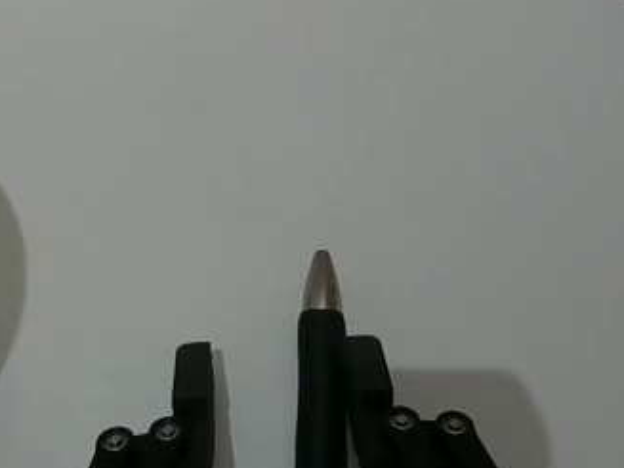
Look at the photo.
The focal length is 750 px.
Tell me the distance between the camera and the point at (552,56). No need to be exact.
23 centimeters

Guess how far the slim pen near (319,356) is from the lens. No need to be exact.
17 centimeters

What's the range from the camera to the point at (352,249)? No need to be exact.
21 centimeters

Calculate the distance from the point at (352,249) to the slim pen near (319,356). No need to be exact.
4 centimeters

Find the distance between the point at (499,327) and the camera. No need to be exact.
21 centimeters

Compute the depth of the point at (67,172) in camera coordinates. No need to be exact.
21 centimeters

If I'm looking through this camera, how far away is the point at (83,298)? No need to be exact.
20 centimeters

